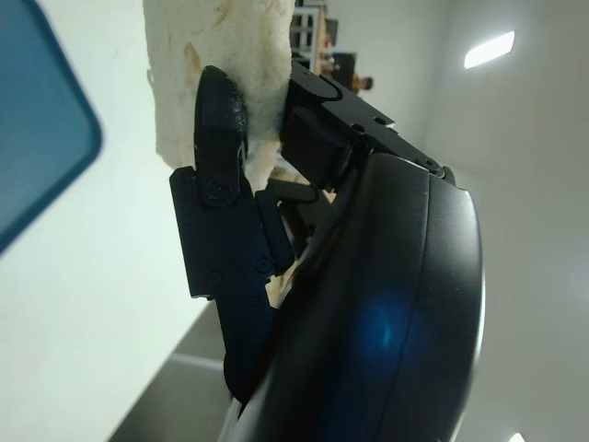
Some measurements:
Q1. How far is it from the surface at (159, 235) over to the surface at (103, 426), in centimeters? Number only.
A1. 28.8

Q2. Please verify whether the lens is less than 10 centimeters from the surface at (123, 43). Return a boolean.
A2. False

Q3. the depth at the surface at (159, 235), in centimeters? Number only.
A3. 46.0

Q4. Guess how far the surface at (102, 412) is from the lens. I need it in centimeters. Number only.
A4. 38.8

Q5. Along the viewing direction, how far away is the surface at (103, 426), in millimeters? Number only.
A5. 393

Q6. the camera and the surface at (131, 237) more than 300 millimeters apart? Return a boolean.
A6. True

